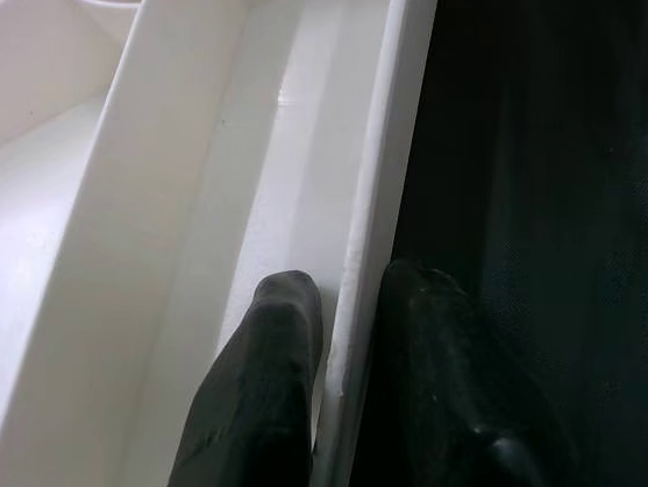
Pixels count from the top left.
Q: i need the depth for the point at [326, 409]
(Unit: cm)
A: 7.4
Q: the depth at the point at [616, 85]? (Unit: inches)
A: 4.5
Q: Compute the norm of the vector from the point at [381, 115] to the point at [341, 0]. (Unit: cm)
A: 9.0
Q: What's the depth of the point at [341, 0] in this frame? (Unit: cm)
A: 15.8
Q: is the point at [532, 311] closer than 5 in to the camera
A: yes
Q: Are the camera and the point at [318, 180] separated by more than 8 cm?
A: yes
